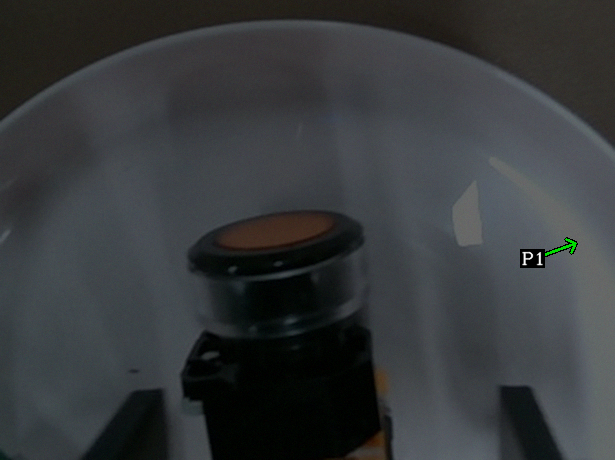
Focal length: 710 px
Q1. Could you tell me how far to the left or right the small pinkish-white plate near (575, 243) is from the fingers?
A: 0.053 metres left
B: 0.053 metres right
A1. B

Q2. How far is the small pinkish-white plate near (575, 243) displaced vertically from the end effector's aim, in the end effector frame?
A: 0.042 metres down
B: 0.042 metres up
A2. B

